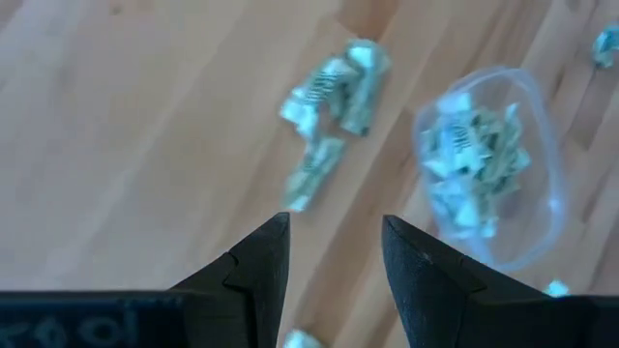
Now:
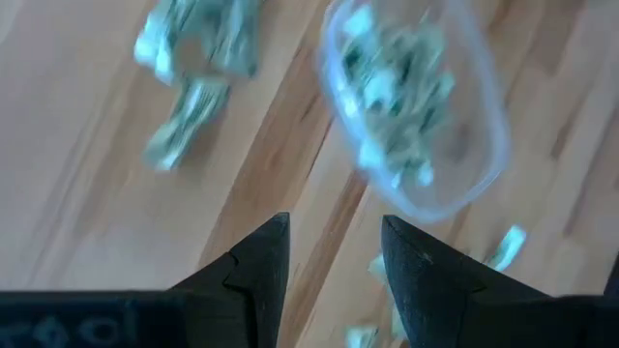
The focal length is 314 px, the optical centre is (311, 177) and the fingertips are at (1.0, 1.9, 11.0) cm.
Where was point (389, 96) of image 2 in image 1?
[476, 164]
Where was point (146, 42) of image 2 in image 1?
[293, 104]
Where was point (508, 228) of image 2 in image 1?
[551, 281]
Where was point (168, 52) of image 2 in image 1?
[312, 117]
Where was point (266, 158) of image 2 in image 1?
[365, 208]
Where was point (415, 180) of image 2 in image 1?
[481, 232]
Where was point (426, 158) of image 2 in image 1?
[492, 215]
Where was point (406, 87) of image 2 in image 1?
[490, 158]
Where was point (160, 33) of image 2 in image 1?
[308, 99]
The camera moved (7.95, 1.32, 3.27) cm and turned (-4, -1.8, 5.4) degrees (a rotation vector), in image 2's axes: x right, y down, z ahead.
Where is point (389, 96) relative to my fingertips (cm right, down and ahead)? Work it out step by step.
In image 1: (476, 164)
Lens distortion: small
Corrected for the turn = (476, 164) rotated by (4, 1.8, -5.4) degrees = (487, 125)
Parallax in x = 487 - 389 = 98 px
Pixels from centre = 487 - 311 = 176 px
Depth = (focal length * move right - pixels from centre * move ahead) / parallax = (314 * 7.95 - 176 * 3.27) / 98 = (2496.3 - 575.52) / 98 = 1920.78 / 98 = 19.6 cm
Right of the camera = (x - centre x) * depth / focal length = (389 - 311) * 19.6 / 314 = 4.9 cm
Down from the camera = (y - centre y) * depth / focal length = (96 - 177) * 19.6 / 314 = -5.1 cm
From the fingertips = (right, down, depth) - fingertips = (4.9, -5.1, 19.6) - (1.0, 1.9, 11.0) = (3.9, -7.0, 8.6) cm
Between the fingers? no
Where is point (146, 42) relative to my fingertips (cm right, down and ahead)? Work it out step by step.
In image 1: (293, 104)
Lens distortion: small
Corrected for the turn = (293, 104) rotated by (4, 1.8, -5.4) degrees = (295, 82)
Parallax in x = 295 - 146 = 149 px
Pixels from centre = 295 - 311 = -16 px
Depth = (focal length * move right - pixels from centre * move ahead) / parallax = (314 * 7.95 - (-16) * 3.27) / 149 = (2496.3 - (-52.32)) / 149 = 2548.62 / 149 = 17.1 cm
Right of the camera: about -9.1 cm
Down from the camera: about -7.5 cm
From the fingertips = (right, down, depth) - fingertips = (-9.1, -7.5, 17.1) - (1.0, 1.9, 11.0) = (-10.1, -9.4, 6.1) cm
Between the fingers? no
